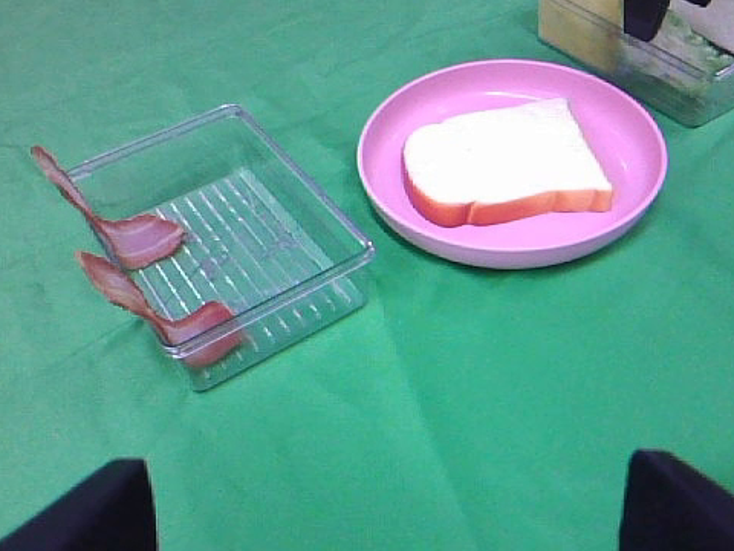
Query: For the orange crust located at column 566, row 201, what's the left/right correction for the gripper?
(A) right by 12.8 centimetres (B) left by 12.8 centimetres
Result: A
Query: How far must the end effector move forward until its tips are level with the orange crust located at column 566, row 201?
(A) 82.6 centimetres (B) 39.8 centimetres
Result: B
